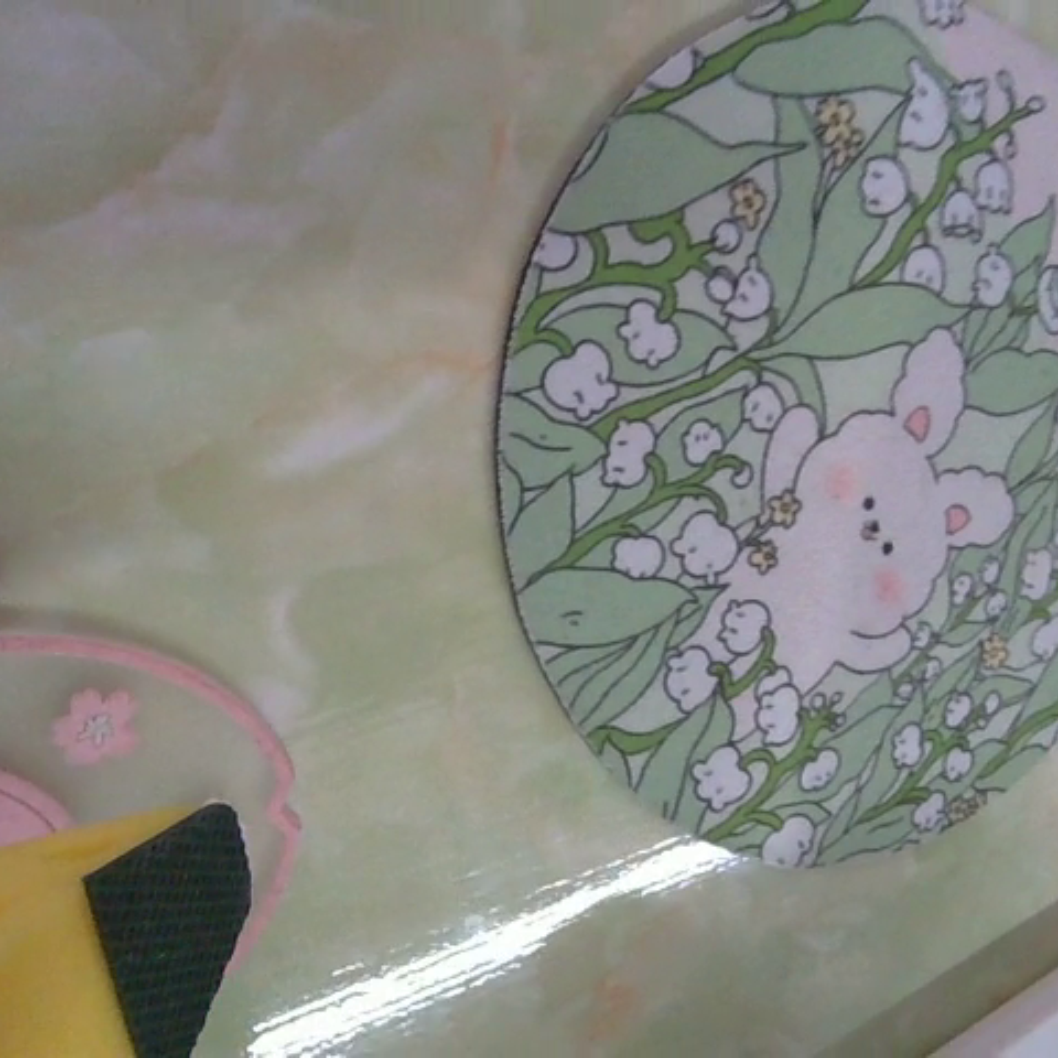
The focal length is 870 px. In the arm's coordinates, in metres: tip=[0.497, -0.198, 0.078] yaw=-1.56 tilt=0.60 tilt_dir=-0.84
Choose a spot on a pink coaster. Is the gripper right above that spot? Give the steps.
Pink coaster: pixel (73, 706)
Spot straight below the gripper: (498, 662)
Offset right in the picture ≈ -0.061 m
Offset up in the picture ≈ 0.001 m
Picture right, in the arm's axes = (cos(yaw), sin(yaw)) = (cos(-1.56), sin(-1.56)) = (0.011, -1.000)
Picture up, in the arm's axes = (-sin(yaw), cos(yaw)) = (1.000, 0.011)
Move = offset right × picture right + offset up × picture up = -0.061 × (0.011, -1.000) + 0.001 × (1.000, 0.011) = (0.000, 0.061) m
Goal = tip + move = (0.497, -0.198) + (0.000, 0.061) = (0.497, -0.137) m
Distance to move = √(0.000² + 0.061²) = 0.061 m
Lined up (within 0.02 m)? 0.061 ≥ 0.02, so no
